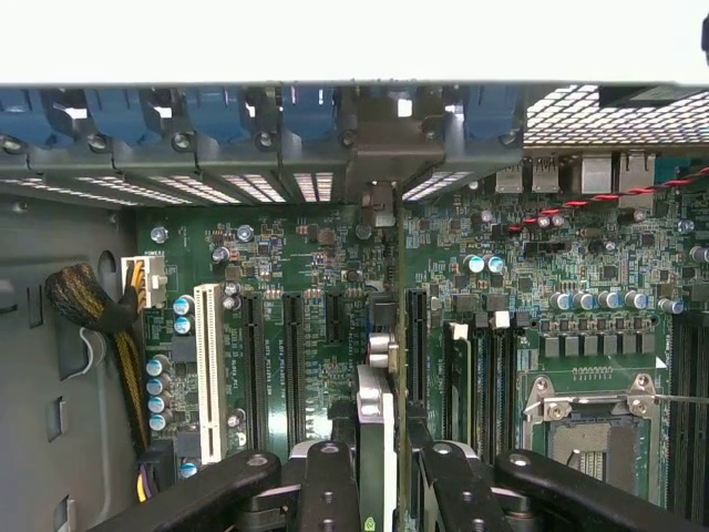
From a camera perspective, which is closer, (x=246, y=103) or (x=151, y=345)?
(x=246, y=103)

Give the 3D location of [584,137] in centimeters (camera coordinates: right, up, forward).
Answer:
(9.0, 5.2, 16.7)

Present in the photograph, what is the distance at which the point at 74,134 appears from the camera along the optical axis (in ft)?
0.34

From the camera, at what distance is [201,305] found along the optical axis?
20.5 cm

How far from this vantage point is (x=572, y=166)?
20.4 cm

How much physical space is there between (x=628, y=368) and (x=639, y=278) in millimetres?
48

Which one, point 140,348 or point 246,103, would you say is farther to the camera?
point 140,348

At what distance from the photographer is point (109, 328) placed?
156 mm

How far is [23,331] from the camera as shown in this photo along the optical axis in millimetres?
143

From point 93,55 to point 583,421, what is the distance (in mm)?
257

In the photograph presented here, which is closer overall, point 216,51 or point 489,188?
point 216,51

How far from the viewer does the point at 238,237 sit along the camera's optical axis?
0.22 m

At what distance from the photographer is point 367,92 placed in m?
0.11

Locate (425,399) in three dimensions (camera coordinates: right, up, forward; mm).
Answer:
(37, -66, 223)

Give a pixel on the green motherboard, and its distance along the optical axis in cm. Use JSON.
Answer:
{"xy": [289, 278], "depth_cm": 21.9}

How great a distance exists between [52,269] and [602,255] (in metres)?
0.25

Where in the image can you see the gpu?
[374,427]

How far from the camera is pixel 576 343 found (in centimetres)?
22.5

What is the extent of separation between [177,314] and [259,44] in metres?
0.17
